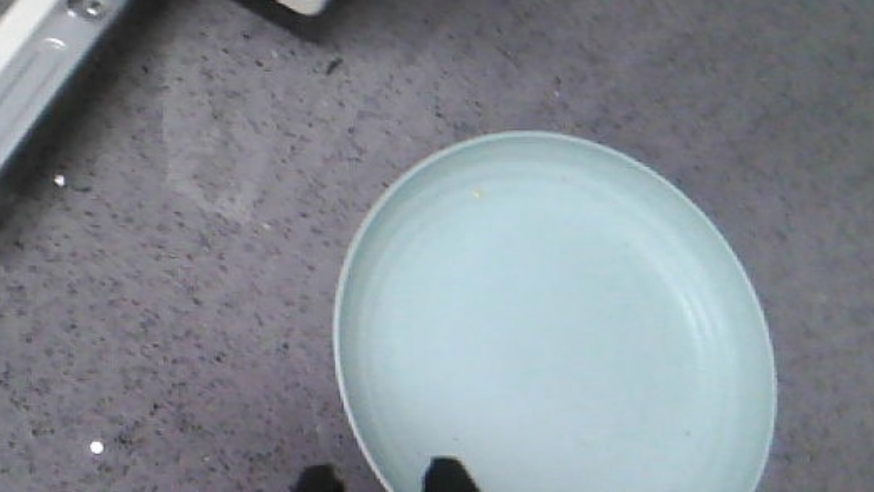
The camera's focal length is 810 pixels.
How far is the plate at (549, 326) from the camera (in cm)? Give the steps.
Real span ≈ 19.9 cm
Opposite edges: (347, 258), (767, 450)
Span in pixels = sqrt((767 - 347)^2 + (450 - 258)^2) = 462 px
Distance from the camera = focal length * real span / span in pixels = 810 * 19.9 / 462 = 34.9 cm
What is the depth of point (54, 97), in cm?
30.5
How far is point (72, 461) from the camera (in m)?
0.299
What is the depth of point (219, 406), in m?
0.320
